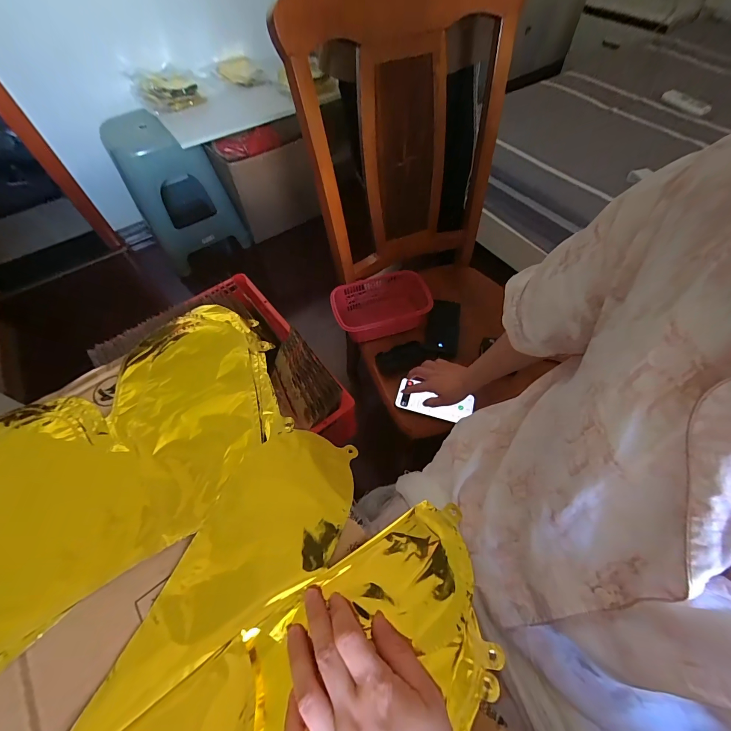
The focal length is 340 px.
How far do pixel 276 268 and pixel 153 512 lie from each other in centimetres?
152.4

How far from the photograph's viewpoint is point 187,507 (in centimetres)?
29.5

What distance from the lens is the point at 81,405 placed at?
356 millimetres

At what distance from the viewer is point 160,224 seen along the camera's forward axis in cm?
150.8

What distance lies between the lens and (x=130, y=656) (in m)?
0.243

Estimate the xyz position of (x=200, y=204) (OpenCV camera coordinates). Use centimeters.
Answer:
(-72.7, -71.0, 149.4)

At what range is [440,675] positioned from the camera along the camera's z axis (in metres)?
0.243

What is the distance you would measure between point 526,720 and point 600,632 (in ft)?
0.481

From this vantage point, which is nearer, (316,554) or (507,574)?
(316,554)

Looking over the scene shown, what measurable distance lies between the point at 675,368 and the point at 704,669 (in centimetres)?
18.5

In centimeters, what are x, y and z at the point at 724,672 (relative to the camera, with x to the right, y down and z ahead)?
(21.0, 17.9, 19.8)

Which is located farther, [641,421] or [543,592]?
[543,592]

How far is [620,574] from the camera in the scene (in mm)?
260

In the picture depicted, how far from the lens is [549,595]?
1.032 feet

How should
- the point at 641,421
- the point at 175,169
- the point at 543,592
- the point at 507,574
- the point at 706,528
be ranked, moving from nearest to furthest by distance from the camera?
1. the point at 706,528
2. the point at 641,421
3. the point at 543,592
4. the point at 507,574
5. the point at 175,169

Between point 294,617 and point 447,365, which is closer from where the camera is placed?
point 294,617

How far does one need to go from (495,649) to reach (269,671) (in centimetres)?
16.7

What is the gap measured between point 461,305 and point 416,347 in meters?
0.193

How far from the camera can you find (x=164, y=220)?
1484 mm

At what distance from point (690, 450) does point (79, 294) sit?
220.1 cm

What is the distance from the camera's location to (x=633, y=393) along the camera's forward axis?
22.3 cm

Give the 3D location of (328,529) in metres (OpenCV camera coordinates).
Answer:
(-0.031, 0.139, 0.289)

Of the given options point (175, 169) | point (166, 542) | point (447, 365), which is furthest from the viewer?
point (175, 169)
